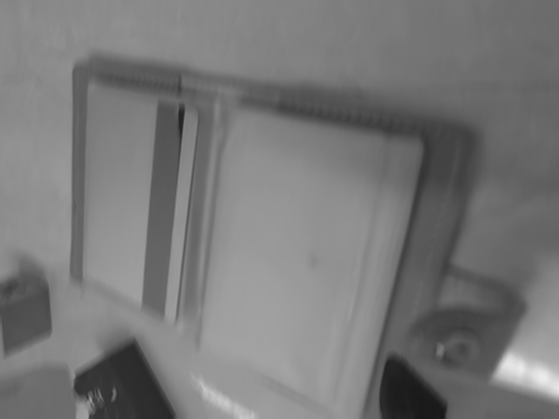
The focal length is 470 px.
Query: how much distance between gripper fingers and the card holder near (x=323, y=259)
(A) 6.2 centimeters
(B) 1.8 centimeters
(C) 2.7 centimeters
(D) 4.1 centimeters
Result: A
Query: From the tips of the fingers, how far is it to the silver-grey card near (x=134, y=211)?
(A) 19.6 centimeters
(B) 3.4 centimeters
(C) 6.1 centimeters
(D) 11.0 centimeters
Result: D
